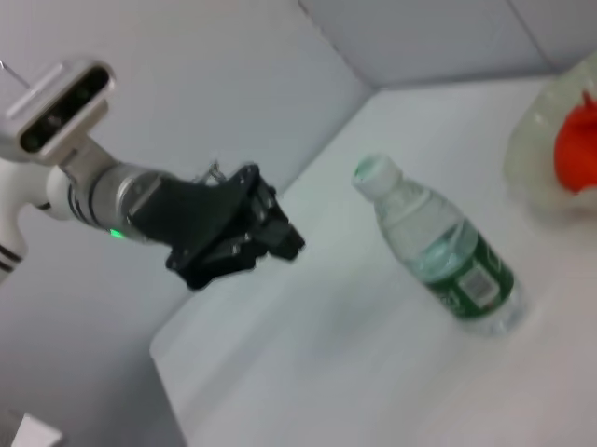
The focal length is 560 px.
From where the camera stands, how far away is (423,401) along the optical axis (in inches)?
17.77

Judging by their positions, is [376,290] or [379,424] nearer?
[379,424]

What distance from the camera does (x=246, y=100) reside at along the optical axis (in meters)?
0.93

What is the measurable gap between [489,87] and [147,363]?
2.201 feet

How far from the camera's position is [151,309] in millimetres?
918

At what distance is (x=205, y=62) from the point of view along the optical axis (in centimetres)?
88.9

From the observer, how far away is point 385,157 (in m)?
0.39

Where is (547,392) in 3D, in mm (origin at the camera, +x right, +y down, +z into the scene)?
(163, 113, 385)

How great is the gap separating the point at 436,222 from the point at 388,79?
0.61 metres

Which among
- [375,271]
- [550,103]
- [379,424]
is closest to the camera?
[379,424]

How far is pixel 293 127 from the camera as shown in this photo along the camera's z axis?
97.2cm

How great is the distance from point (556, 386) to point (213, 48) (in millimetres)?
710

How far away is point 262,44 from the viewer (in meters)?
0.93

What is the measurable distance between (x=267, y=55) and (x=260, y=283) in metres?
0.39

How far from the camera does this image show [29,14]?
77.3 cm

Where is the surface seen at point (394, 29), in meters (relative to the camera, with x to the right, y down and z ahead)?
(0.129, -0.283, 0.821)

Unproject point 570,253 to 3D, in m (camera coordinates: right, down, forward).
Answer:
(0.212, 0.023, 0.454)

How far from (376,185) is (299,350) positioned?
0.29 metres

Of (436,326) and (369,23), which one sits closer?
(436,326)

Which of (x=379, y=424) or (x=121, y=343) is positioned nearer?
(x=379, y=424)

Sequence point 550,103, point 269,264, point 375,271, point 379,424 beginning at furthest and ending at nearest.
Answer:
point 269,264 > point 375,271 > point 550,103 > point 379,424

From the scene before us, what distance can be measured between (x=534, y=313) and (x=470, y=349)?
5.7cm

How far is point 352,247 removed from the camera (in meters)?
0.69
